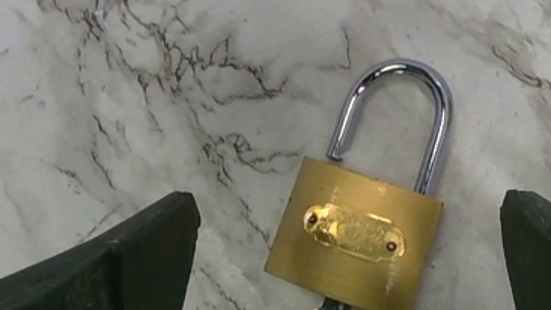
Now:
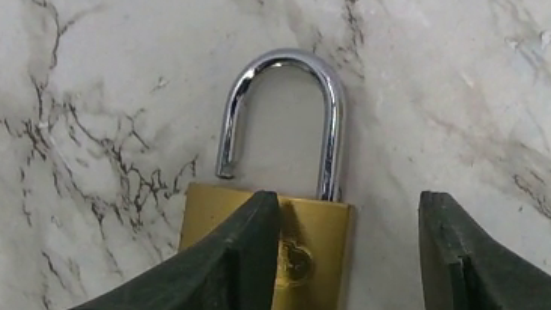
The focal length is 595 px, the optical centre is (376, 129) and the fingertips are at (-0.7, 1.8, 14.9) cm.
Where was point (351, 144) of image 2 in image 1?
[360, 25]
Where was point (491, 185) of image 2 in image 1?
[474, 55]
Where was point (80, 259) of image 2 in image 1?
[126, 120]
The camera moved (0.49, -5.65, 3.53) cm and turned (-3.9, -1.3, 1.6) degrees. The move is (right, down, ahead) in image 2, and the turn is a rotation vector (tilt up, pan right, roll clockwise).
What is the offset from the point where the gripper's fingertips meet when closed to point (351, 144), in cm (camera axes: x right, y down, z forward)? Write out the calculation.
Same point in image 1: (360, 25)
Lens distortion: small
With the camera's turn undone = (360, 25) rotated by (3.9, 1.3, -1.6) degrees = (370, -17)
Disparity in y = -17 - 144 = -161 px
Pixels from centre = -17 - 129 = -146 px
Depth = (focal length · move down - pixels from centre · move ahead) / disparity = (595 · (-5.65) - (-146) · 3.53) / (-161) = (-3361.75 - (-515.38)) / (-161) = -2846.37 / (-161) = 17.7 cm
Right of the camera = (x - centre x) · depth / focal length = (351 - 376) · 17.7 / 595 = -0.7 cm
Down from the camera = (y - centre y) · depth / focal length = (144 - 129) · 17.7 / 595 = 0.4 cm
Offset = (right, down, depth) - fingertips = (-0.7, 0.4, 17.7) - (-0.7, 1.8, 14.9) = (0.0, -1.4, 2.8) cm
Would the fingertips close on that exact spot? no
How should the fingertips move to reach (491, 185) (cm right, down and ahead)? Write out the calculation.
Same point in image 1: (474, 55)
Lens distortion: small
With the camera's turn undone = (474, 55) rotated by (3.9, 1.3, -1.6) degrees = (486, 10)
Disparity in y = 10 - 185 = -175 px
Pixels from centre = 10 - 129 = -119 px
Depth = (focal length · move down - pixels from centre · move ahead) / disparity = (595 · (-5.65) - (-119) · 3.53) / (-175) = (-3361.75 - (-420.07)) / (-175) = -2941.68 / (-175) = 16.8 cm
Right of the camera = (x - centre x) · depth / focal length = (491 - 376) · 16.8 / 595 = 3.2 cm
Down from the camera = (y - centre y) · depth / focal length = (185 - 129) · 16.8 / 595 = 1.6 cm
Offset = (right, down, depth) - fingertips = (3.2, 1.6, 16.8) - (-0.7, 1.8, 14.9) = (3.9, -0.2, 1.9) cm
Would the fingertips close on that exact spot? maybe
